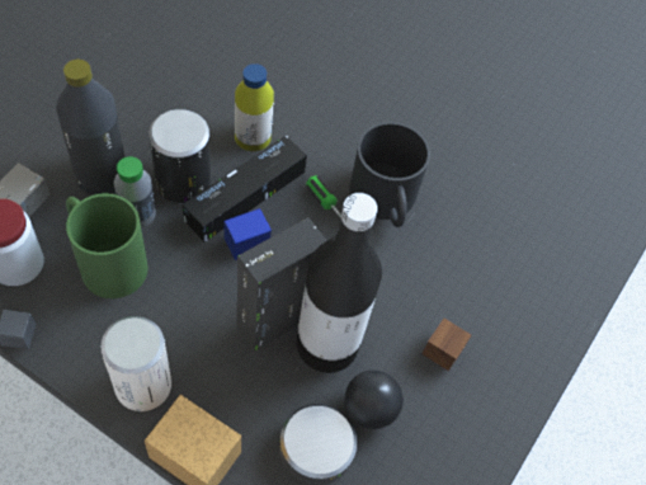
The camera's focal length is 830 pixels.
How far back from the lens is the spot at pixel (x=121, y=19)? 1.261 m, roughly.
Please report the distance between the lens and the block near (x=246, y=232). That's 1.034 m.
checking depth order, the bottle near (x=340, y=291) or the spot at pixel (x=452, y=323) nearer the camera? The bottle near (x=340, y=291) is closest.
